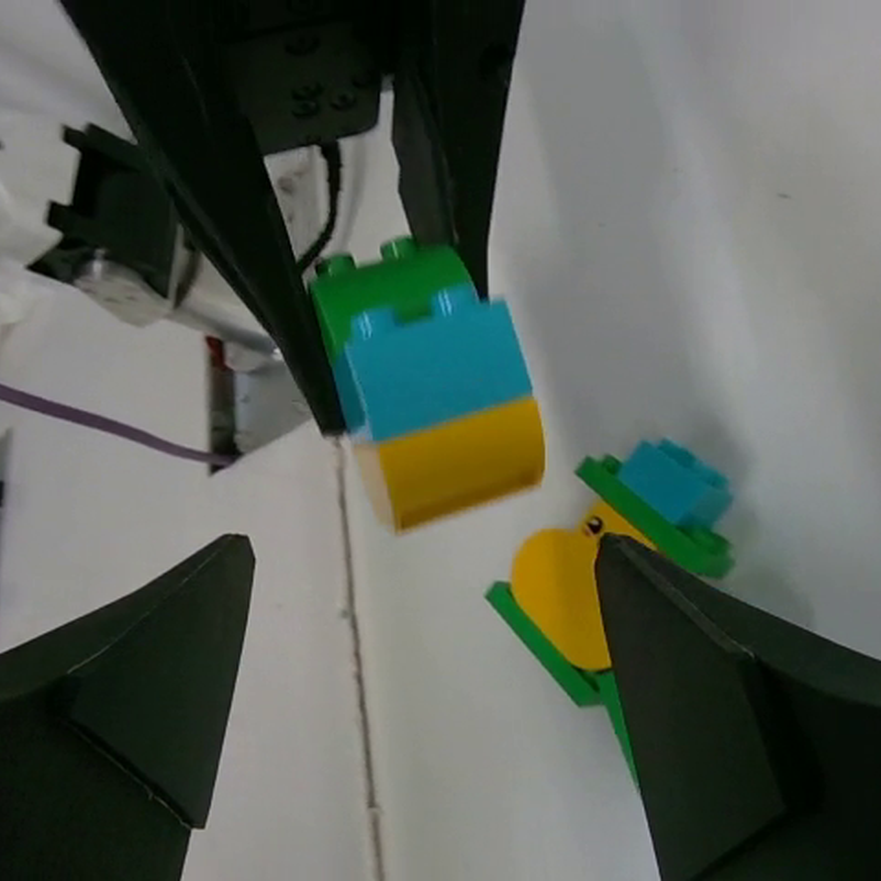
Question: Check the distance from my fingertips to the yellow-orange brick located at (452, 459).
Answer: approx. 2.4 cm

